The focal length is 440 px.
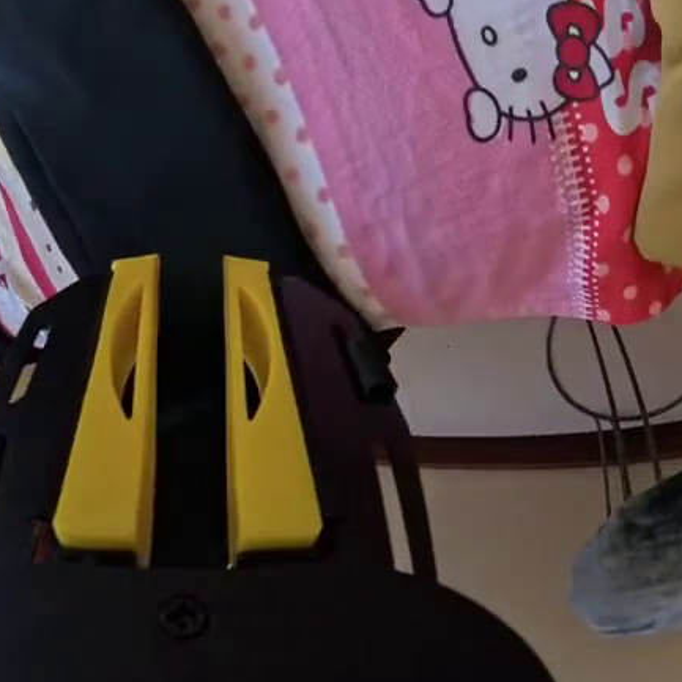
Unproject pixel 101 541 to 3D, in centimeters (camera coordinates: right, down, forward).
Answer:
(-3.3, 3.1, 5.6)

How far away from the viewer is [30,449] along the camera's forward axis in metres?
0.06

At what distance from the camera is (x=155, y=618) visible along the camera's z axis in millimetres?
45

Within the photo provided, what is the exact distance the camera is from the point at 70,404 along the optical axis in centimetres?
6.9

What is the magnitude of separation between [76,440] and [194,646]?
4.0 cm

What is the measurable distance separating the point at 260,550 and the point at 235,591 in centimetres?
1.4

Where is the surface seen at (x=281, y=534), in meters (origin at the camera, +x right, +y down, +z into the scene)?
(-0.008, 0.030, 0.066)

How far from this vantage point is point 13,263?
0.27m

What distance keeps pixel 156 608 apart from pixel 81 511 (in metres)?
0.02

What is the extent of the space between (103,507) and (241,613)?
27mm

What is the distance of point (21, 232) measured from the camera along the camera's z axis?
241mm

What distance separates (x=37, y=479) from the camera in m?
0.06

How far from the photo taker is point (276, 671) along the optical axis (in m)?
0.05

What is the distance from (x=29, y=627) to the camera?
0.04m

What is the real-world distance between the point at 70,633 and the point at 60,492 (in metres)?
0.03

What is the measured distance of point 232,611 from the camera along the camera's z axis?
0.05 meters

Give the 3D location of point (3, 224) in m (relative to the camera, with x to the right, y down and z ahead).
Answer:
(-0.240, -0.082, 0.247)

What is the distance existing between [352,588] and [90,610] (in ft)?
0.11
